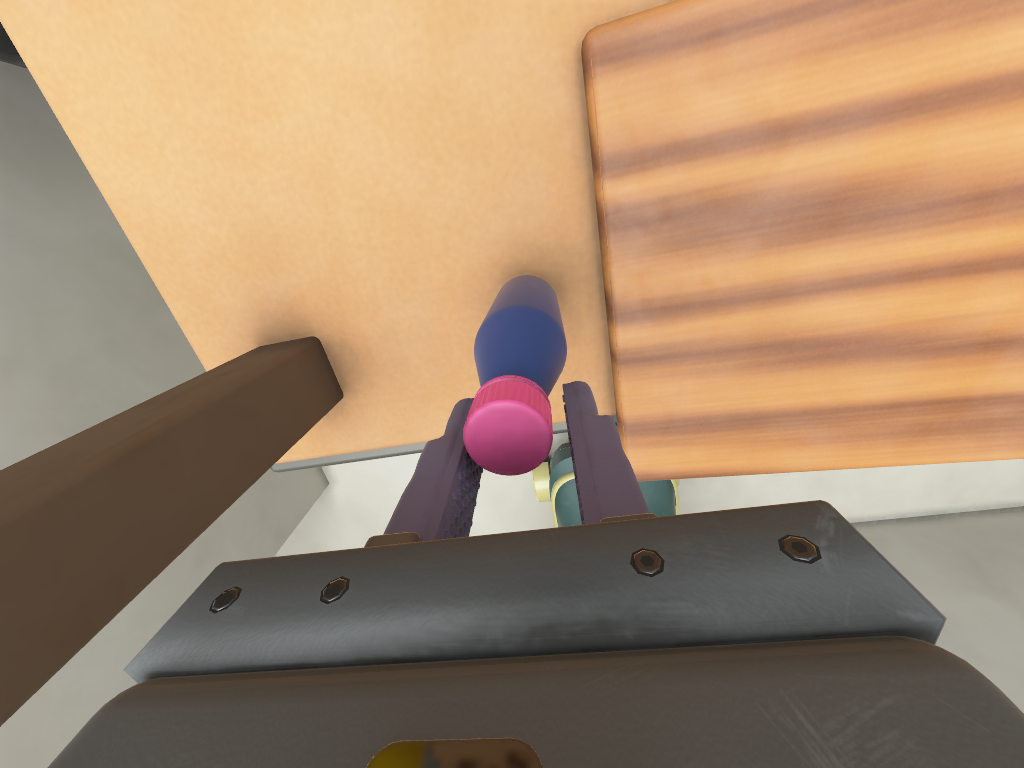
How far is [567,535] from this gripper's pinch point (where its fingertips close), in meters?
0.09

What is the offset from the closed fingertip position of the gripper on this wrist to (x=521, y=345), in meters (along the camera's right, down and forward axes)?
(-0.002, -0.026, -0.016)

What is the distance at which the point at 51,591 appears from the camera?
5.12 inches

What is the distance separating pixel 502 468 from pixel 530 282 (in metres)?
0.14

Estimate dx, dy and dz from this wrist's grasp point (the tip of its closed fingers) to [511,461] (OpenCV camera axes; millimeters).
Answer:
(-5, 11, -45)

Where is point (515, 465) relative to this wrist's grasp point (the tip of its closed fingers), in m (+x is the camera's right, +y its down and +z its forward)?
(-0.004, 0.013, -0.045)

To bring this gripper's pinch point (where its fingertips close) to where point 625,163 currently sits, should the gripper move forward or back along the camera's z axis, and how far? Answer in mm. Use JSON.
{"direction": "forward", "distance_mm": 69}

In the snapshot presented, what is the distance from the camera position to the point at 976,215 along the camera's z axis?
20.8cm

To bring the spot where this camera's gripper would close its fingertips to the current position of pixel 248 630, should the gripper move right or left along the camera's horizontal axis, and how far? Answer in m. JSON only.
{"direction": "left", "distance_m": 0.046}

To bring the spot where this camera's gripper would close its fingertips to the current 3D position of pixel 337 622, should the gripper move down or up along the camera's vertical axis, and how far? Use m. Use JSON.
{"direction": "down", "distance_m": 0.025}

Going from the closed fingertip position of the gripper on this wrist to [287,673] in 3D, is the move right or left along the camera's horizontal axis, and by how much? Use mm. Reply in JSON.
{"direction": "left", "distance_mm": 36}

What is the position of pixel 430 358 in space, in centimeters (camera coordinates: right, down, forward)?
(-6.8, -2.1, 30.3)

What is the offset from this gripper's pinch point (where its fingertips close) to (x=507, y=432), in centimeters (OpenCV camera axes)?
(-0.6, 0.2, -4.9)

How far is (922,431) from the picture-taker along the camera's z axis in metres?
0.27

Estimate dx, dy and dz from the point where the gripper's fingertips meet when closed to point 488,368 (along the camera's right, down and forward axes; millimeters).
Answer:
(-14, -17, -20)

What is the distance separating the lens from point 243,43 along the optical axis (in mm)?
223

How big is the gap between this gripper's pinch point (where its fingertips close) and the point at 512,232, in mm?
160

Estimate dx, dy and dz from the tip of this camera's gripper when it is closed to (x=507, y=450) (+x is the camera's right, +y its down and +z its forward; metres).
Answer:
(-0.006, 0.008, -0.047)

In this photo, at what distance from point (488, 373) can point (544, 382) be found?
20mm
